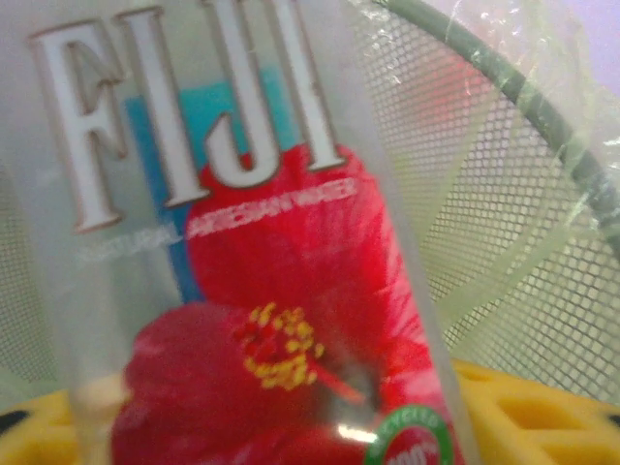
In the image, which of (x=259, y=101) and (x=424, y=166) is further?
(x=424, y=166)

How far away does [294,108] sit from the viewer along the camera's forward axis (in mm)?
65

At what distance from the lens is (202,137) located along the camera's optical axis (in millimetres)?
63

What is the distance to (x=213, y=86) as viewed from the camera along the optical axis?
64 mm

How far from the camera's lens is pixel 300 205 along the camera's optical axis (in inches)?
2.48

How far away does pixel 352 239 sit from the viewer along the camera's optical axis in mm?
64

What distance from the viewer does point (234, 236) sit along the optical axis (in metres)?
0.061

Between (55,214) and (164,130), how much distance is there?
0.86 inches

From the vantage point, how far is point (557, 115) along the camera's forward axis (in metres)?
0.117

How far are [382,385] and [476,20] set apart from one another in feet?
0.413

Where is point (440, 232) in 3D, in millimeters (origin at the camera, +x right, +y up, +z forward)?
(58, 0, 169)

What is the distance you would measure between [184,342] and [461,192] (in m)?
0.127

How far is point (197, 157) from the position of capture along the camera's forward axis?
0.063 m

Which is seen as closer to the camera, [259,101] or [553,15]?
[259,101]

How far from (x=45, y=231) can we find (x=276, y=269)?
0.124 feet

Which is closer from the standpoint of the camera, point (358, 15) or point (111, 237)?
point (111, 237)

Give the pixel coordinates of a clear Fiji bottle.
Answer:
(242,291)

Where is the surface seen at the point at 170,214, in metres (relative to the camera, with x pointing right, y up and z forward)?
(-0.022, 0.003, 0.061)
